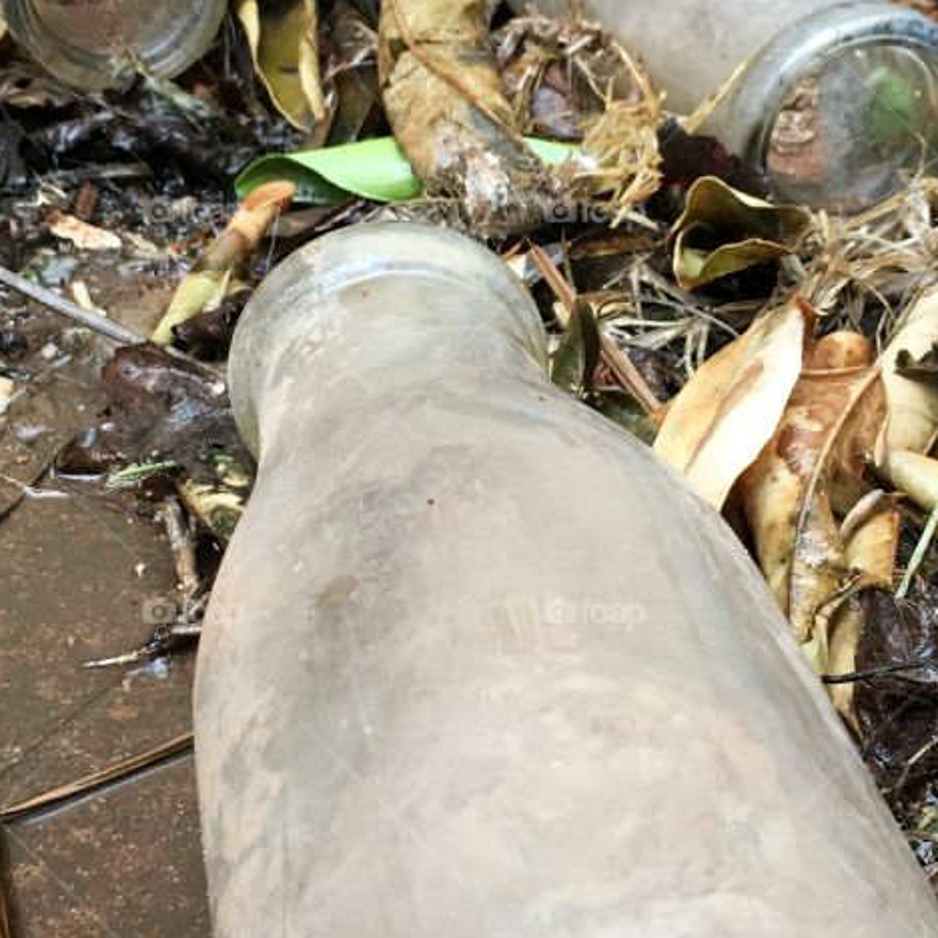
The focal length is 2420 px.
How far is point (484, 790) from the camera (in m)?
0.300
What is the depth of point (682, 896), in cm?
29.1
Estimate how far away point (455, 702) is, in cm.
30.9
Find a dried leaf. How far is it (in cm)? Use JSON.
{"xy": [451, 61], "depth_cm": 55.2}
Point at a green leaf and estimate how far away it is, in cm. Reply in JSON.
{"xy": [359, 171], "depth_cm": 54.3}
